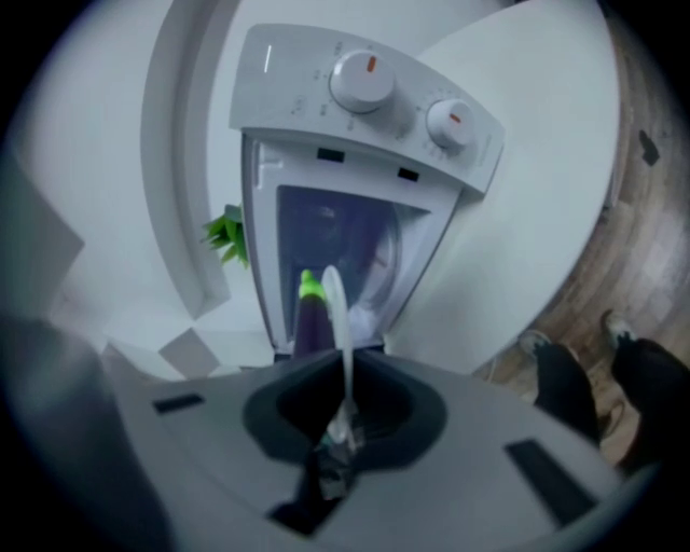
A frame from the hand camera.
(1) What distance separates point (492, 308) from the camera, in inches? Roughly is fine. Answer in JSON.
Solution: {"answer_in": 5}
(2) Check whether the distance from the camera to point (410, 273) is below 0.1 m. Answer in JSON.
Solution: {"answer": false}
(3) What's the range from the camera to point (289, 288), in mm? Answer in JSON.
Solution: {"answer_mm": 371}
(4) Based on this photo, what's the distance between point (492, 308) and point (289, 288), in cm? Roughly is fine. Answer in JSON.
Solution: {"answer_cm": 37}
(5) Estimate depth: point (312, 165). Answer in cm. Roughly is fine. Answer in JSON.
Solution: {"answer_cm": 12}
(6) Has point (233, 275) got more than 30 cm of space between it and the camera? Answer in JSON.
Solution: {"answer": true}
